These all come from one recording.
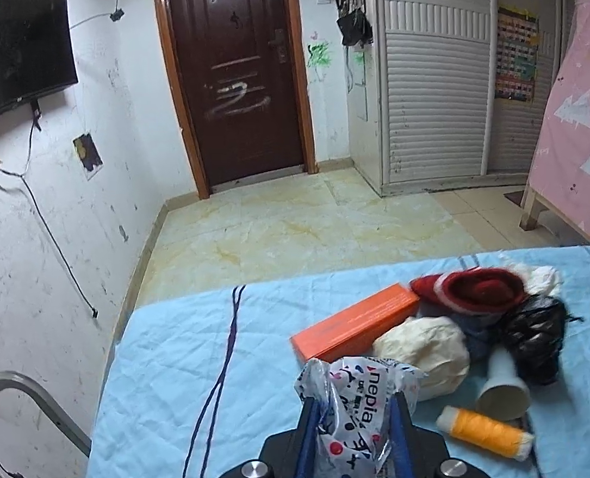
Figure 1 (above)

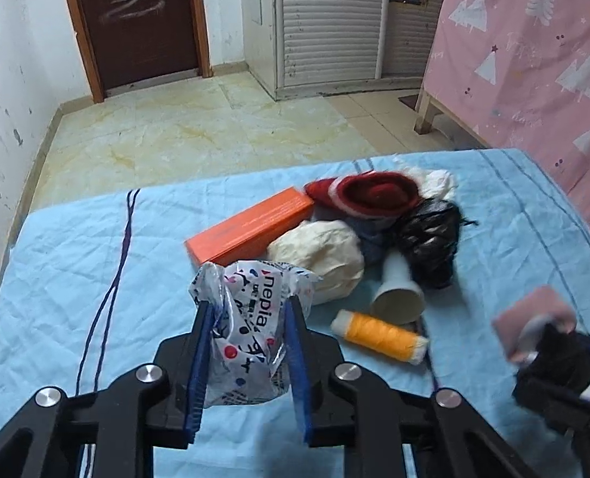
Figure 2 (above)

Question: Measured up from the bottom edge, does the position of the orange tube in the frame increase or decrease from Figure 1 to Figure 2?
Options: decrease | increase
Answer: increase

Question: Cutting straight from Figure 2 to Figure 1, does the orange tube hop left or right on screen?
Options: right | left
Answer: right

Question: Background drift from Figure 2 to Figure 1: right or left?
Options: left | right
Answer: right

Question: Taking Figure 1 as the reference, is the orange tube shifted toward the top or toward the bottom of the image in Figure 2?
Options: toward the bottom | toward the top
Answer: toward the top

